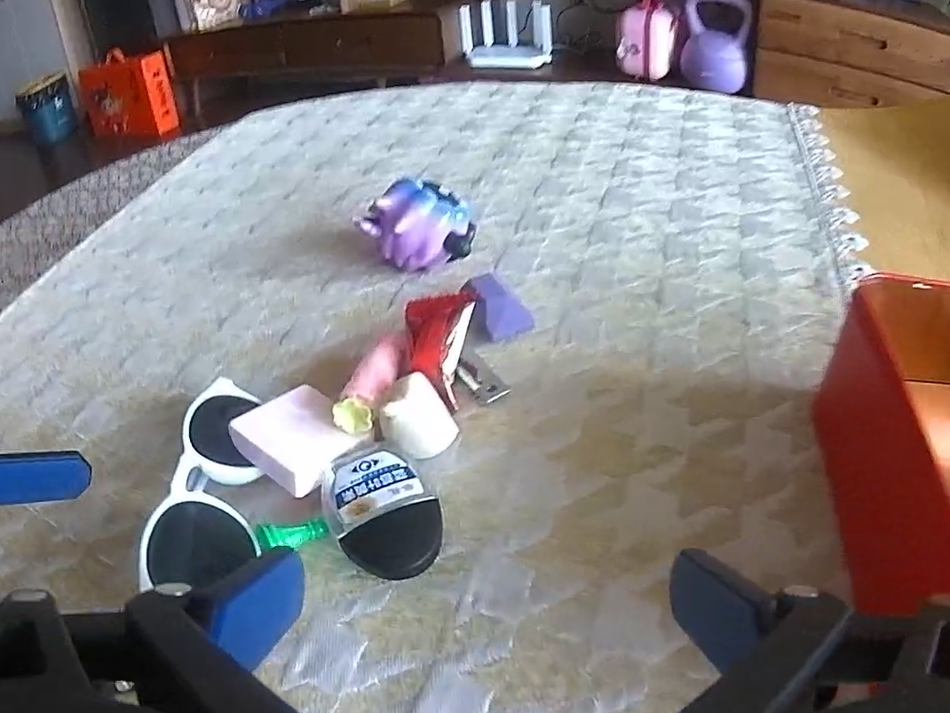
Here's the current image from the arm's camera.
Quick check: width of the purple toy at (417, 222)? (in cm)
about 4.9 cm
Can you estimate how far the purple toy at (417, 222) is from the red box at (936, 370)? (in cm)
about 25.7 cm
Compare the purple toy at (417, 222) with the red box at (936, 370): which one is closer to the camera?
the red box
